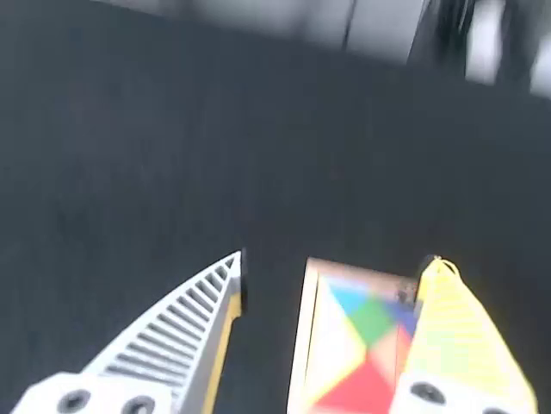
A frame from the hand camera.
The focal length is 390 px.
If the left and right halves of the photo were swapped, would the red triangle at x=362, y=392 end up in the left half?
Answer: yes
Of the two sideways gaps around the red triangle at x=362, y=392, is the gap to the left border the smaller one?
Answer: no
